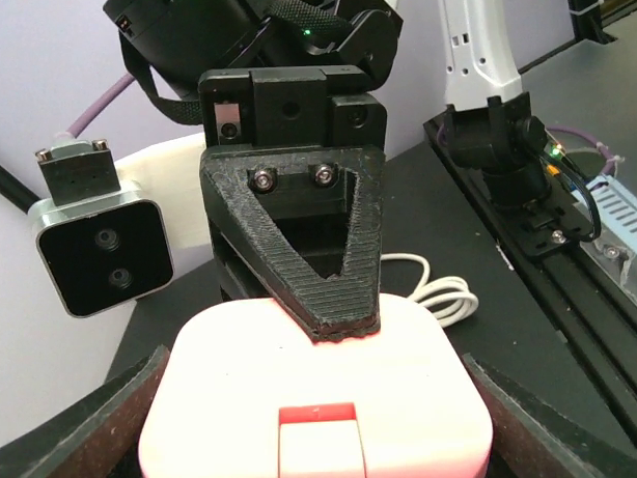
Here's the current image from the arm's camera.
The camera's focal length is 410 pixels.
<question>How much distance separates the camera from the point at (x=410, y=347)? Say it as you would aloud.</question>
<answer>nine centimetres</answer>
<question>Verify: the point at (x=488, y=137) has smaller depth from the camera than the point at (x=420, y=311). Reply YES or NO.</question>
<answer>NO</answer>
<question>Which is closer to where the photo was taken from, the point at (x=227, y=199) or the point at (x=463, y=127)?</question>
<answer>the point at (x=227, y=199)</answer>
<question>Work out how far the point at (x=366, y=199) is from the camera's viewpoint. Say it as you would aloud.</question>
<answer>thirteen centimetres</answer>
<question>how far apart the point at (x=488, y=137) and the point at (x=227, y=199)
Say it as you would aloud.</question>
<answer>thirty-six centimetres</answer>
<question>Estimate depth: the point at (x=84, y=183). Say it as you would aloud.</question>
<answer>fourteen centimetres</answer>
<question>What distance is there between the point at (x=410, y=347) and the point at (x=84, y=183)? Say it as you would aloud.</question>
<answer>twelve centimetres</answer>
